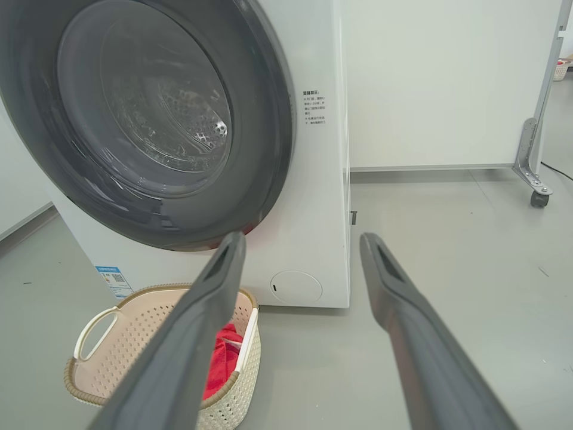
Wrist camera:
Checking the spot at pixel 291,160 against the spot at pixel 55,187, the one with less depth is the spot at pixel 291,160.
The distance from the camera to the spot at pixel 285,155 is 375mm.
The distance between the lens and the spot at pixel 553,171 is 970mm.
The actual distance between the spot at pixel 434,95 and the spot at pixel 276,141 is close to 709mm.
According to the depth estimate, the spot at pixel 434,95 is 850mm from the camera.
